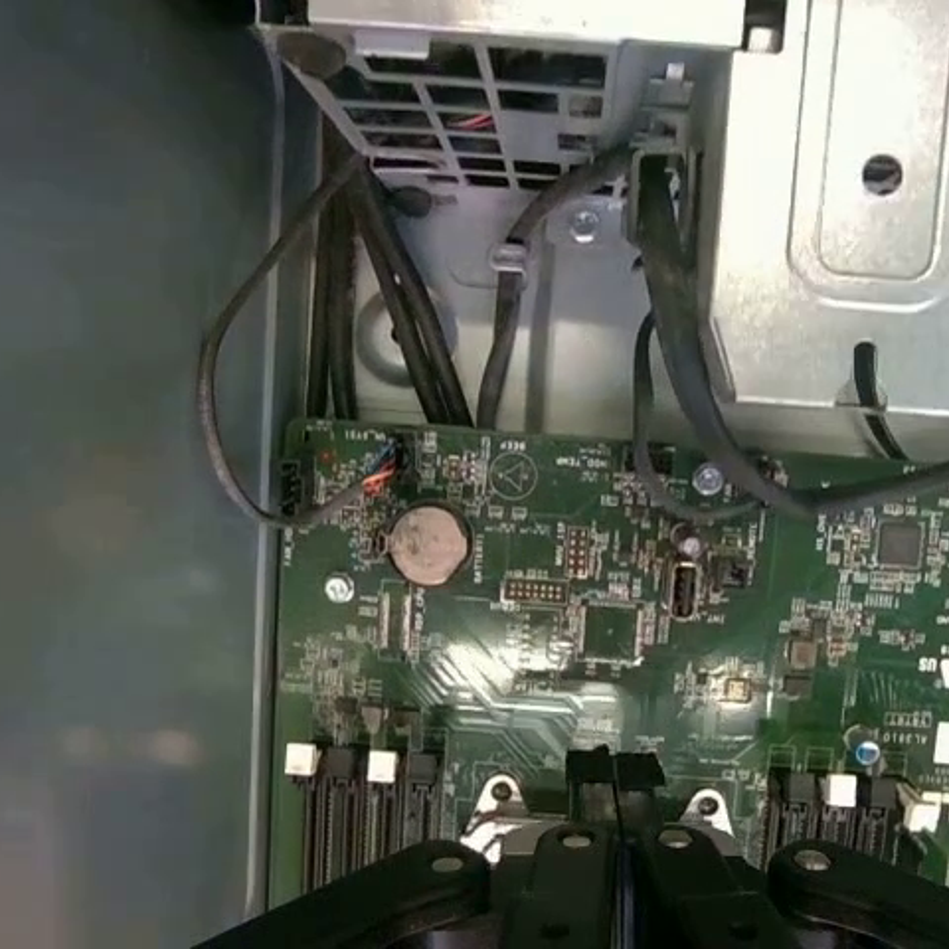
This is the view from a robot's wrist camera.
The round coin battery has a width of 0.8 inches.
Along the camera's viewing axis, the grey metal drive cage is 4.7 inches out.
